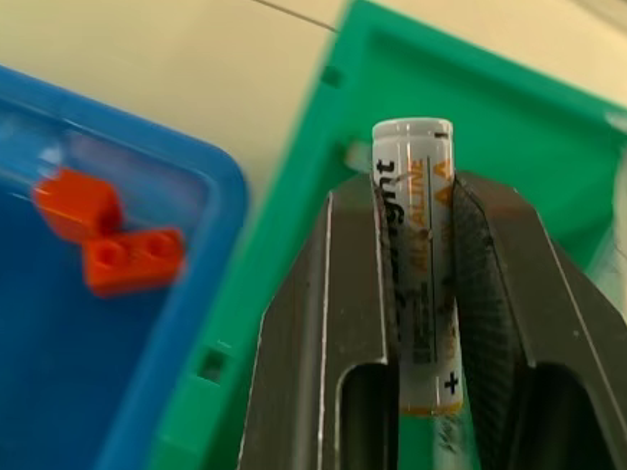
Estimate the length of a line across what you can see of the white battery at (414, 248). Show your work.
Real size: about 4.6 cm
Opposite edges: (410, 118), (421, 414)
Size in pixels = sqrt((421 - 410)^2 + (414 - 118)^2) = 296 px
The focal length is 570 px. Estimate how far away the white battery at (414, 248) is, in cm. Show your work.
Distance = focal length * real size / size in pixels = 570 * 4.6 / 296 = 8.9 cm
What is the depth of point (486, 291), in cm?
6.8
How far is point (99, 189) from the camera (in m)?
0.189
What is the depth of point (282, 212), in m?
0.152
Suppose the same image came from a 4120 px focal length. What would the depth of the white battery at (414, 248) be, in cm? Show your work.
Distance = focal length * real size / size in pixels = 4120 * 4.6 / 296 = 64.0 cm
